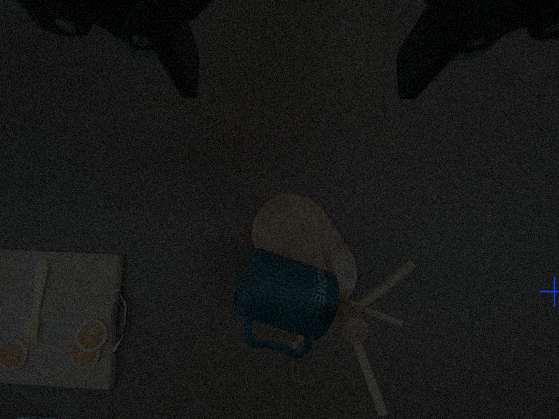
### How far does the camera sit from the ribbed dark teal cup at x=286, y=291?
351 millimetres

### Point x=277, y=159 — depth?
624 millimetres

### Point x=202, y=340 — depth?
604 millimetres

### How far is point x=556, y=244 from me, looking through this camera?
572 millimetres

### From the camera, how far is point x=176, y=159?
639 millimetres

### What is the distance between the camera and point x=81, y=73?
672 millimetres

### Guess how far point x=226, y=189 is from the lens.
626 millimetres

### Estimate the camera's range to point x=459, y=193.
593 millimetres

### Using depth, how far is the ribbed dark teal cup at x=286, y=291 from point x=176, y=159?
392 millimetres

